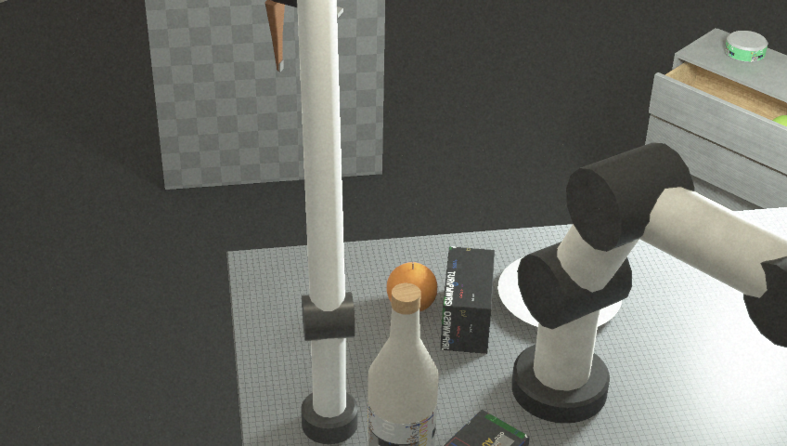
Looking at this photo, what's the depth of the box at <468, 300> (feet)?
Answer:
5.3 ft
Distance between the box at <468, 300> and the bottle at <403, 380> please
Answer in feet.
Answer:
1.1 ft
Estimate the real-world distance between the point at <529, 402> and the point at <313, 329>. Answer in feet.
Answer:
1.0 ft
What depth would a depth sensor at the camera report for the bottle at <403, 380> (feet)?
Answer:
4.3 ft
I want to know how far the point at <313, 329> is from the camera. Answer in feet.
Answer:
4.7 ft
How far into the scene is the point at <620, 315>, counting from the camera (feet)?
Answer:
5.7 ft
What distance separates the point at <673, 17> from the point at <316, 59> (feet)?
Answer:
9.4 ft
checking depth order, the point at <673, 17> or the point at <529, 402> nearer the camera?
Answer:
The point at <529, 402>
